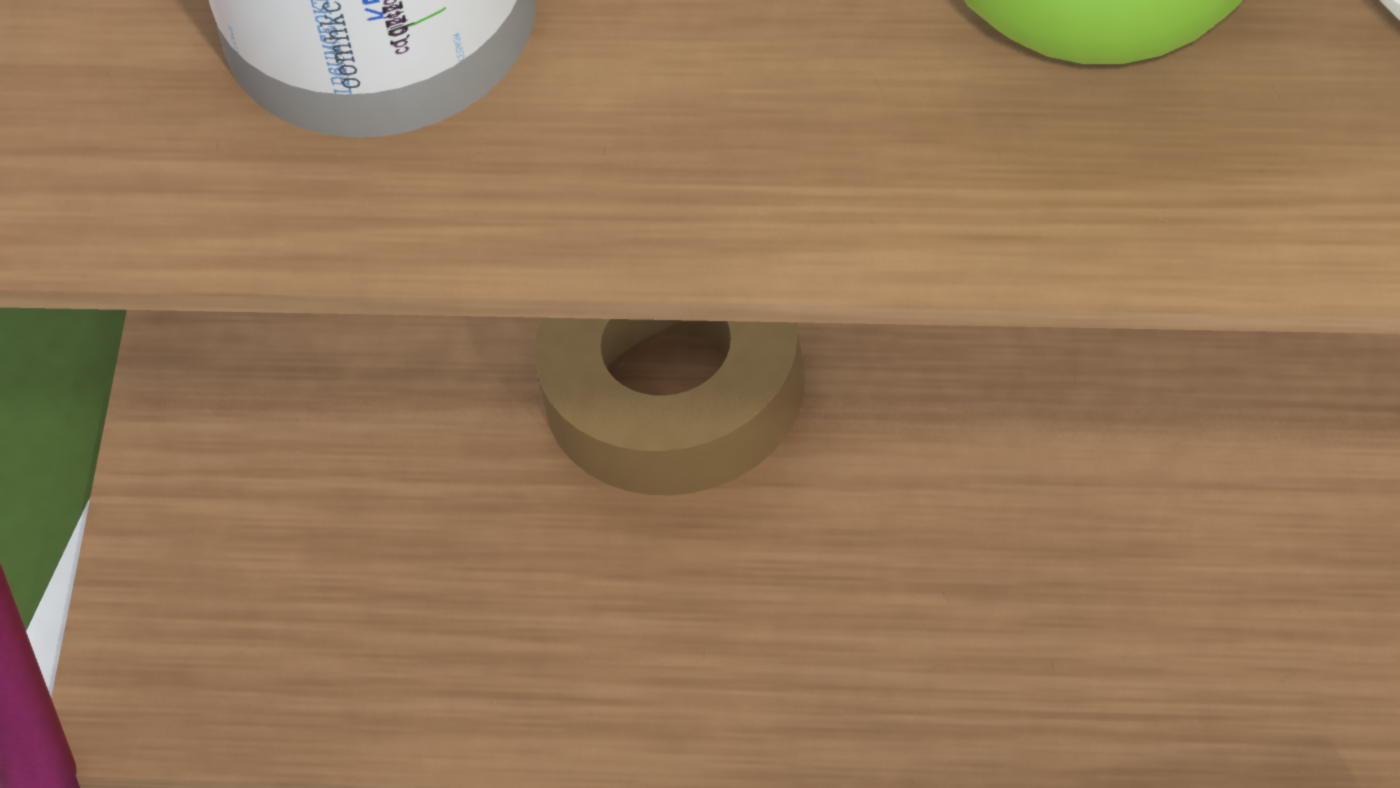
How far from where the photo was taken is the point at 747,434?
4.499ft

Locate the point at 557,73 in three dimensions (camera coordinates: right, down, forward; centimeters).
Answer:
(-3.0, -6.8, 120.7)

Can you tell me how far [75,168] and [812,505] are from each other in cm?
24.4

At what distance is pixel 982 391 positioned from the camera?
54.68 inches

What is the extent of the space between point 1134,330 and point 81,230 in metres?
0.310

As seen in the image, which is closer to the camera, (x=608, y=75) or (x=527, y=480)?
(x=608, y=75)

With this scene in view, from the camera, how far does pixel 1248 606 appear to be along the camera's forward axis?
4.411 feet

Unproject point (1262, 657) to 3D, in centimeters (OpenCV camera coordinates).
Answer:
(13.3, 6.2, 133.6)

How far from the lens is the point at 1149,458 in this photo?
137.2 centimetres

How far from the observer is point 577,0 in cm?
121.8

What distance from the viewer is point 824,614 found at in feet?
4.449

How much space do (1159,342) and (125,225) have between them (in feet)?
1.004

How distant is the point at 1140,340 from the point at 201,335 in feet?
0.773

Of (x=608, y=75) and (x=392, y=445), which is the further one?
(x=392, y=445)

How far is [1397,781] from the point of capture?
1.312 metres

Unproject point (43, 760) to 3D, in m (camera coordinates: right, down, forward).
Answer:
(-0.154, 0.086, 1.334)

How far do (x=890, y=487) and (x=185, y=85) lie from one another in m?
0.240

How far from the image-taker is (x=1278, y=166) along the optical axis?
1172mm

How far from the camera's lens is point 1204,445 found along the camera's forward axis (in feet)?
4.503

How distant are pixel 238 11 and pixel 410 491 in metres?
0.233
